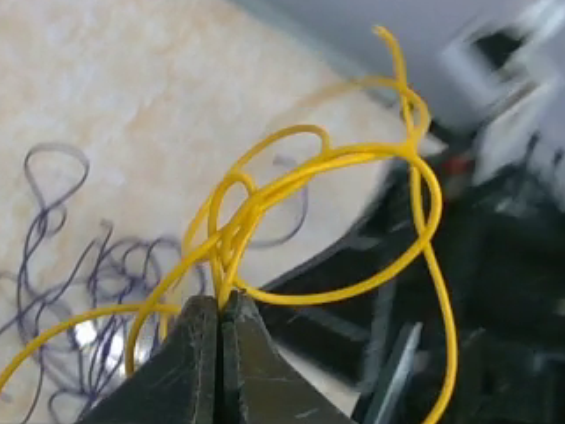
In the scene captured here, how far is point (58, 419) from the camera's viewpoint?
1.429 feet

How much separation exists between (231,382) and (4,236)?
0.41m

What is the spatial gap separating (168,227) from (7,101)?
0.15m

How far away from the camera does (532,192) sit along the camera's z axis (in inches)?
11.73

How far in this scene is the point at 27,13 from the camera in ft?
1.75

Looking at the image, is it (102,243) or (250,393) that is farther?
(102,243)

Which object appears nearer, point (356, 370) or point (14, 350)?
point (356, 370)

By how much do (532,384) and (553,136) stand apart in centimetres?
35.2

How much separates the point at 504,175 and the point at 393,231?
0.06 metres

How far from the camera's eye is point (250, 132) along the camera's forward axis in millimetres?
574

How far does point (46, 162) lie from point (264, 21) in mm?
246

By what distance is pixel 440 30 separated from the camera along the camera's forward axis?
0.64 meters

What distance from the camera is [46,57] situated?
0.53 m

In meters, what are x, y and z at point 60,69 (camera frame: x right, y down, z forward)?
(-0.174, -0.112, 0.527)

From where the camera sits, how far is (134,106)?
0.54 meters

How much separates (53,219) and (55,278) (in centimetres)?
4.5

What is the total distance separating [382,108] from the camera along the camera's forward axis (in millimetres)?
640

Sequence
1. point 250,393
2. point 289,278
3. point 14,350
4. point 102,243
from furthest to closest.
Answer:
point 102,243 > point 14,350 > point 289,278 > point 250,393

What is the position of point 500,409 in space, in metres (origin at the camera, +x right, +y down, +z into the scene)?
(0.125, 0.114, 0.405)

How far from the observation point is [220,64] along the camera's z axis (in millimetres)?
588

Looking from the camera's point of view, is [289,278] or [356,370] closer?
[356,370]

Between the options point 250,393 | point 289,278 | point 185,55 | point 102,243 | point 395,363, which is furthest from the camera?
point 185,55

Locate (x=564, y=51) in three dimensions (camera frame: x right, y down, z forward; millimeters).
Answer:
(239, -137, 612)
